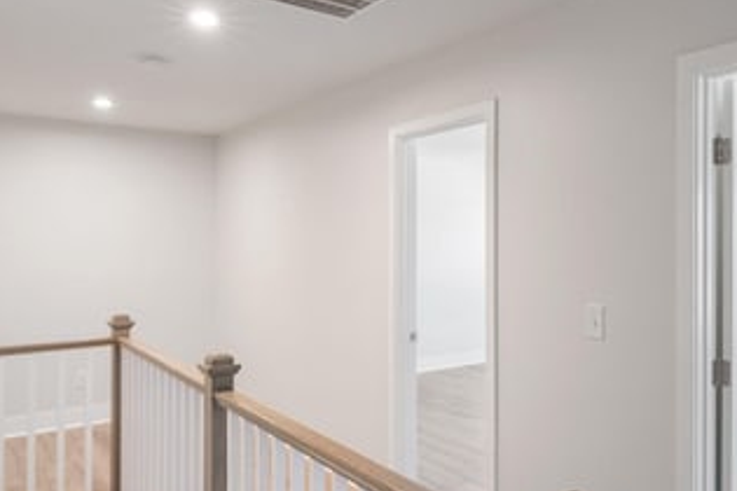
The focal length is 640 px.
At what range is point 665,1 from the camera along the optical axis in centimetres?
200

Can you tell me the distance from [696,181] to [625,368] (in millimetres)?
716

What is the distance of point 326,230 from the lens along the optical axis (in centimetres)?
413

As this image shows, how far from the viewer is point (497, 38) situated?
2724 mm

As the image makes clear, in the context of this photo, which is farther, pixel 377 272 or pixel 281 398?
pixel 281 398

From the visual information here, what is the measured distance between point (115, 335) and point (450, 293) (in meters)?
4.51

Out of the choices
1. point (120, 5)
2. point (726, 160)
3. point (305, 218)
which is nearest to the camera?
point (726, 160)

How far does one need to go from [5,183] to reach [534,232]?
422 cm

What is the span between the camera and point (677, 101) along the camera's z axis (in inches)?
77.0

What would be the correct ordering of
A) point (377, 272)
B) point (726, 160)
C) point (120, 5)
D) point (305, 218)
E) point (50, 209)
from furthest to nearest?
point (50, 209)
point (305, 218)
point (377, 272)
point (120, 5)
point (726, 160)

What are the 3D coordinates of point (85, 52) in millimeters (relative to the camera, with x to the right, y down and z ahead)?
(-1354, -965, 3433)

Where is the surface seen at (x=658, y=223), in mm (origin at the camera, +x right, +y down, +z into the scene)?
(1001, -76, 2039)

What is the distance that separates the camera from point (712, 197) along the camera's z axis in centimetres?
194

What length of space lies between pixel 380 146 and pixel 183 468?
185 centimetres

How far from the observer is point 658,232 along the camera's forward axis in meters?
2.04

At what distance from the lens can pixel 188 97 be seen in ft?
14.3

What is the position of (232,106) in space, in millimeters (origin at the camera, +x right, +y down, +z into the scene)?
(-886, -971, 4616)

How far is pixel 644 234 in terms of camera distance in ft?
6.85

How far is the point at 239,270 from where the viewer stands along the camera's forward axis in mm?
5438

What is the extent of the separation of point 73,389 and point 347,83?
3275 mm

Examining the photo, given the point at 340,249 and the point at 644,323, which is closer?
the point at 644,323

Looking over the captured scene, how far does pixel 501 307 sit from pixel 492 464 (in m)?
0.69

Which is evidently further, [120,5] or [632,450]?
[120,5]
